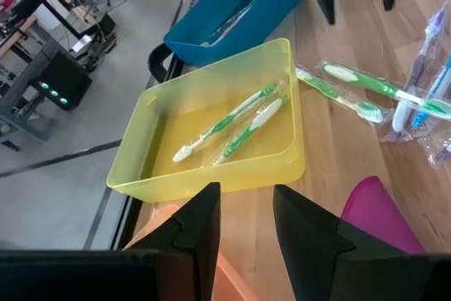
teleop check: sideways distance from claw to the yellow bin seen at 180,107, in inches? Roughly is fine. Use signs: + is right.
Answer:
-4
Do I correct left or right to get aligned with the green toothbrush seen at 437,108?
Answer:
right
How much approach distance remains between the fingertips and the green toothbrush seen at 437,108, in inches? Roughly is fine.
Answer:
6
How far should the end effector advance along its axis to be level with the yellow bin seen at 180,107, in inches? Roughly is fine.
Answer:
15
